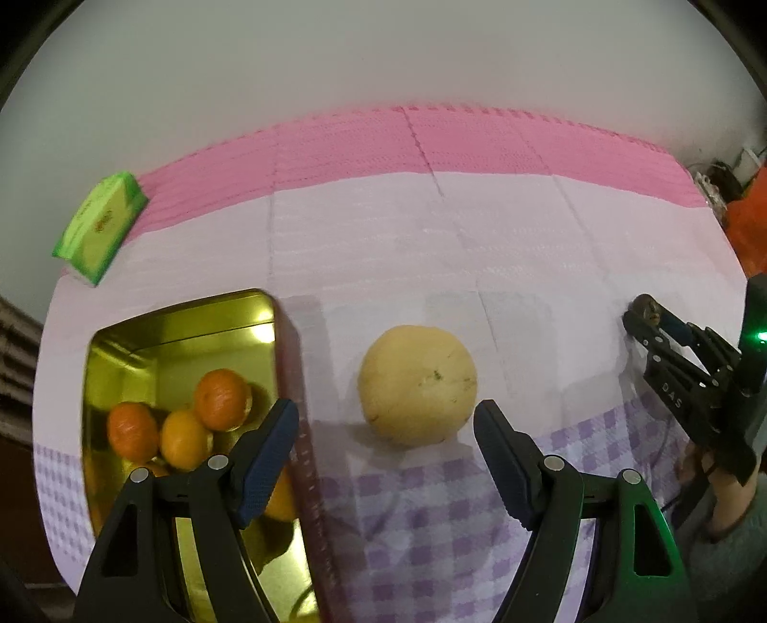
Comparing the round pale-yellow fruit and the open gold-lined metal tin, the smaller distance from the camera belongs to the round pale-yellow fruit.
The round pale-yellow fruit is roughly six centimetres across.
